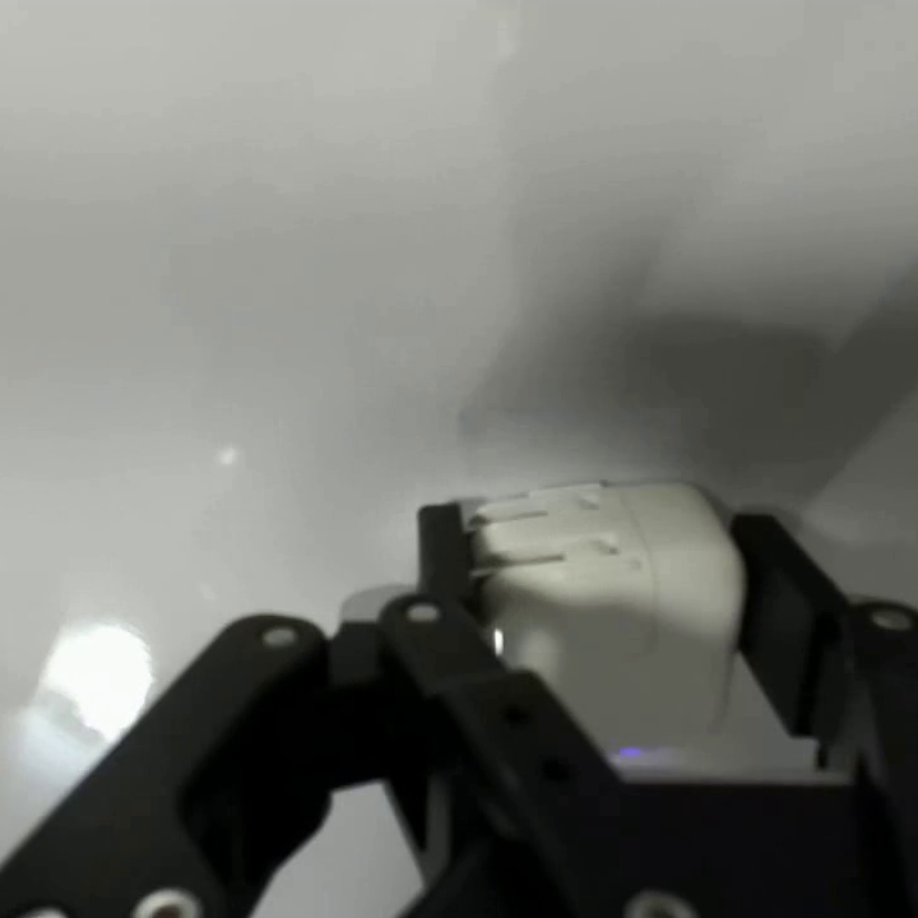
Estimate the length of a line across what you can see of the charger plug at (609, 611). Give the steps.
Actual size ≈ 4.5 cm
Endpoints: (605, 484), (614, 745)
Apparent size = sqrt((614 - 605)^2 + (745 - 484)^2) = 261 px
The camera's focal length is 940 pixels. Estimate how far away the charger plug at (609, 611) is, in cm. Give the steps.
Distance = focal length * actual size / apparent size = 940 * 4.5 / 261 = 16.2 cm
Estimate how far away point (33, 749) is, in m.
0.22
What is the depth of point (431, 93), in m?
0.14
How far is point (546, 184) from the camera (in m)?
0.15
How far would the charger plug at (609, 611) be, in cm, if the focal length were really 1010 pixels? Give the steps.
Distance = focal length * actual size / apparent size = 1010 * 4.5 / 261 = 17.4 cm
